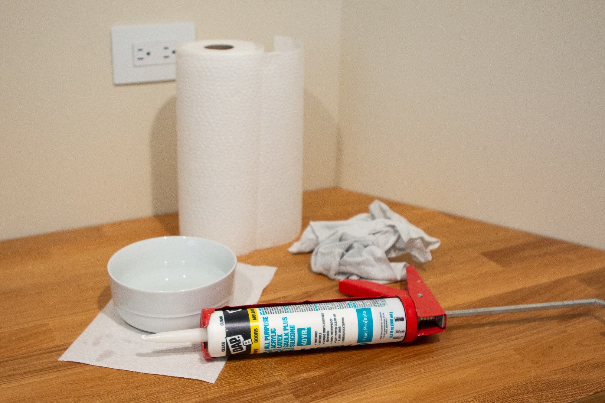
Does the paper towel roll fall at a range of less than 70 cm from the camera?
a. No b. Yes
a
Measure the straight-line distance from the white ceramic bowl @ column 170, row 281 to the paper towel roll @ column 240, row 141.
a. 20 cm b. 43 cm c. 90 cm
a
Let me know the depth of the white ceramic bowl.
a. 56 cm b. 101 cm c. 330 cm d. 183 cm
b
Let me know the depth of the gray cloth rag.
a. 17 cm b. 31 cm c. 109 cm d. 58 cm
c
depth from camera for the white outlet cover plate
a. 118 cm b. 223 cm
a
Camera distance of the caulk tube?
a. 91 cm b. 182 cm
a
